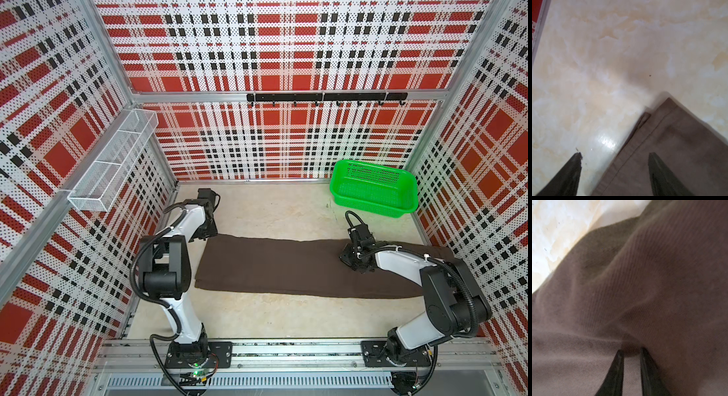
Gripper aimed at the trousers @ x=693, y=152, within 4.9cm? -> no
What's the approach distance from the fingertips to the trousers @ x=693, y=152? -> around 3.5cm
